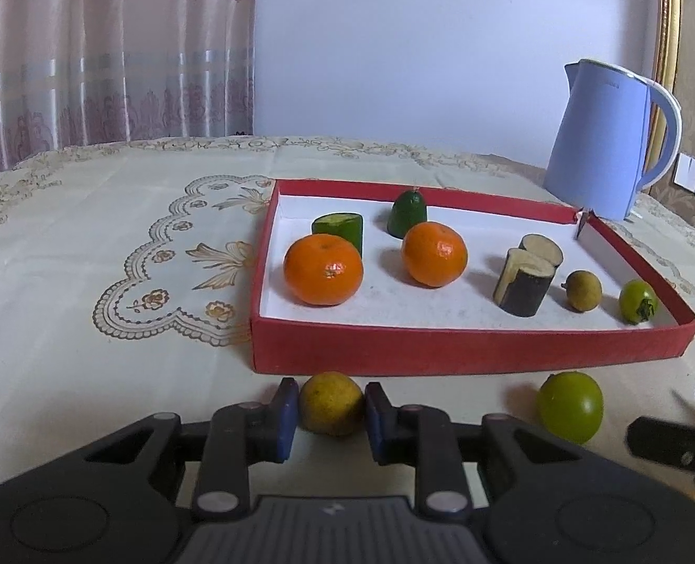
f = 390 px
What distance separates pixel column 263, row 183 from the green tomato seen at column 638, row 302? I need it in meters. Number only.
0.368
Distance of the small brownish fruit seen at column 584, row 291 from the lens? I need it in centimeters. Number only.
24.1
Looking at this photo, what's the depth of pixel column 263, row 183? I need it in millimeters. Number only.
399
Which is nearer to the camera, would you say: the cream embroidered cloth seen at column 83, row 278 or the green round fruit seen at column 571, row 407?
green round fruit
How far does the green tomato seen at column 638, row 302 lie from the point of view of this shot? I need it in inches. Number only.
9.2
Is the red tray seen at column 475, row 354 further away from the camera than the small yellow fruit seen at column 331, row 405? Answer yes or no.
yes
